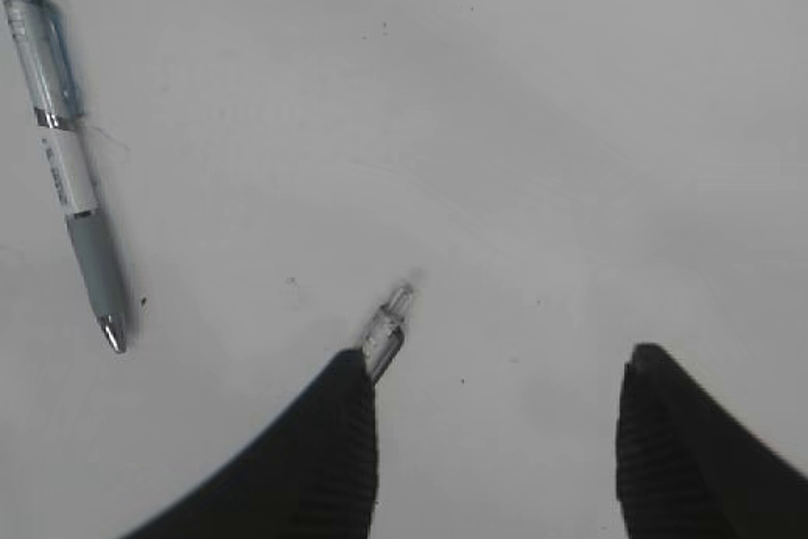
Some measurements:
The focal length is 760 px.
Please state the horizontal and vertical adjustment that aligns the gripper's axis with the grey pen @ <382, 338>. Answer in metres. 0.04 to the left / 0.10 down
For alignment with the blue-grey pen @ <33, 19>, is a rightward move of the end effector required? no
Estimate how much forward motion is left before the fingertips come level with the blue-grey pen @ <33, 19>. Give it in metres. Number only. 0.19
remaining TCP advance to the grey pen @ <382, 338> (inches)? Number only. 6
